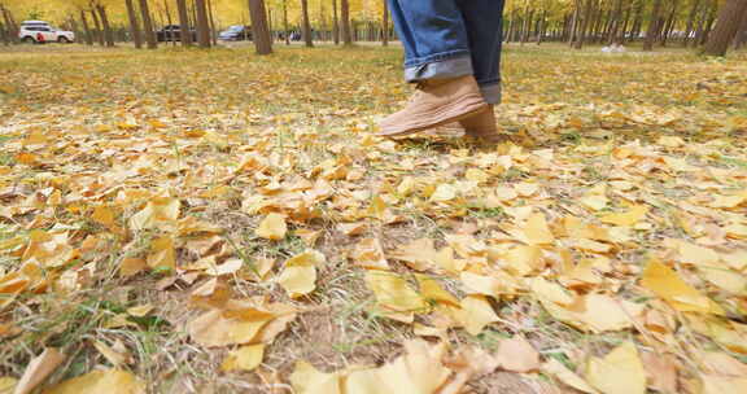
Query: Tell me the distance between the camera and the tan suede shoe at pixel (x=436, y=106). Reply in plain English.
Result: The camera sees the tan suede shoe at pixel (x=436, y=106) at a depth of 100.8 cm.
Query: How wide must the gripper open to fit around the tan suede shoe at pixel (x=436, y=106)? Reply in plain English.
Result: The tan suede shoe at pixel (x=436, y=106) has a width of 10.8 cm.
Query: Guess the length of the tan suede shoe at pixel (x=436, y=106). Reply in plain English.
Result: Physically, the tan suede shoe at pixel (x=436, y=106) is about 26.0 cm in length.
